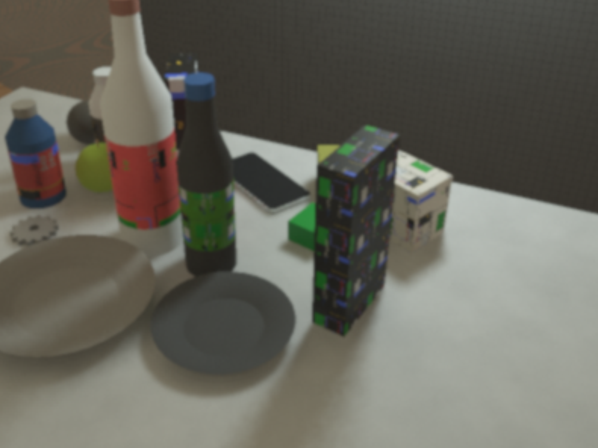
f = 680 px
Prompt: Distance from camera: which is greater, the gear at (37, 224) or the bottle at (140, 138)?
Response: The gear is the more distant one.

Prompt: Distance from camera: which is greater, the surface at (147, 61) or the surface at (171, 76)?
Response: The surface at (171, 76) is the more distant one.

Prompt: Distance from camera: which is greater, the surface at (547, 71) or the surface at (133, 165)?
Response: The surface at (547, 71) is the more distant one.

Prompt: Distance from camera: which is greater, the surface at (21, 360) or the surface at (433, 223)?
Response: The surface at (433, 223) is the more distant one.

